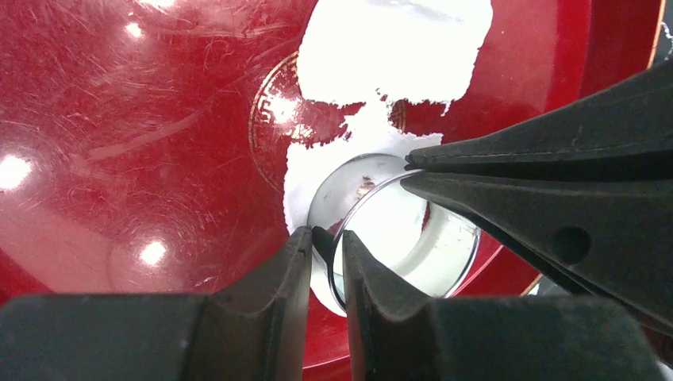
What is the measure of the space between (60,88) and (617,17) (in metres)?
0.236

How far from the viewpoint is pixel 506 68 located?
6.33 inches

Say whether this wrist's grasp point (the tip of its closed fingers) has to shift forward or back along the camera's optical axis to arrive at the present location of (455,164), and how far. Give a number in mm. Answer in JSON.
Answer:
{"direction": "back", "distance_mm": 34}

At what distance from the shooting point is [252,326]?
0.045 metres

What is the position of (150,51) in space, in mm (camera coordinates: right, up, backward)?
(-59, 47, -112)

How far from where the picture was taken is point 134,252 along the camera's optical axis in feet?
0.449

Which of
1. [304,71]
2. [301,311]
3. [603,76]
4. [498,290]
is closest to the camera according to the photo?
[301,311]

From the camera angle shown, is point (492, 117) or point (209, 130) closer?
point (209, 130)

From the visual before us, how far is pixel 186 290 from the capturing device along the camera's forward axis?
151mm

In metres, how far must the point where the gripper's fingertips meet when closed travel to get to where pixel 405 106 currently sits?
0.066

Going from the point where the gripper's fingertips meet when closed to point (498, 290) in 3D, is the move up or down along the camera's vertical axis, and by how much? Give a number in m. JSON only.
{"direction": "down", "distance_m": 0.043}

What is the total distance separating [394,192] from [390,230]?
0.019 metres

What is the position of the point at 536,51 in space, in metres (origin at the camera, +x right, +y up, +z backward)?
(0.099, 0.068, -0.163)

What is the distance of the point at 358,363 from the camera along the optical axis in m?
0.076

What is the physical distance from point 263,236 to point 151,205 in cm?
4.7

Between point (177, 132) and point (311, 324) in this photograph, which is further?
point (311, 324)

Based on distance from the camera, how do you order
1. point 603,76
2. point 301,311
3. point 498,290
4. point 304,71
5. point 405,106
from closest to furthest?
1. point 301,311
2. point 304,71
3. point 405,106
4. point 603,76
5. point 498,290

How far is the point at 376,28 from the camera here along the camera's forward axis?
0.130 m

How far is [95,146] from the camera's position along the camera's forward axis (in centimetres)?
11.7

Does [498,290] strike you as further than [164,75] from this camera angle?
Yes

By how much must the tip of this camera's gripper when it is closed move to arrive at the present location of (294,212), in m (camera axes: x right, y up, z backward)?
(-0.013, 0.009, -0.003)

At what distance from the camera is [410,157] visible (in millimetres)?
139

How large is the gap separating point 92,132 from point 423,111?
130 mm

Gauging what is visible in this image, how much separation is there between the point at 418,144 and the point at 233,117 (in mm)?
83

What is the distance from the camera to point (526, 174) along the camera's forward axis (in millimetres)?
94

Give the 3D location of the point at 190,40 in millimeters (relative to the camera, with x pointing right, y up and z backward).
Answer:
(-47, 51, -114)
